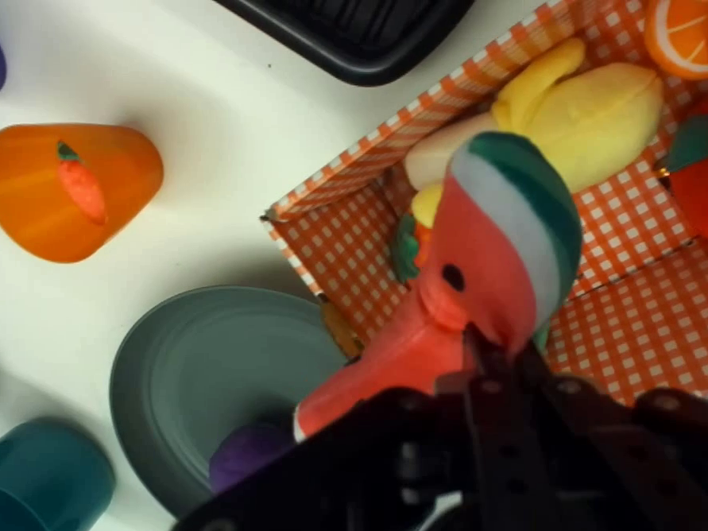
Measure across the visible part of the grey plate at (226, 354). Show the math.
True size ≈ 11.5 cm
Opposite edges: (147, 313), (254, 421)
Size in the image = √((254 − 147)² + (421 − 313)²) = 152 px
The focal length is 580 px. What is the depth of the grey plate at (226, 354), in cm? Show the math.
Depth = focal length × true size ÷ size in the image = 580 × 11.5 ÷ 152 = 43.9 cm
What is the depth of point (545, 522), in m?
0.080
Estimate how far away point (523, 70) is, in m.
0.282
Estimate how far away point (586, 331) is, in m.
0.324
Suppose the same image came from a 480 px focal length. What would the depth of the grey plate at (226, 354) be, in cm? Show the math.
Depth = focal length × true size ÷ size in the image = 480 × 11.5 ÷ 152 = 36.3 cm
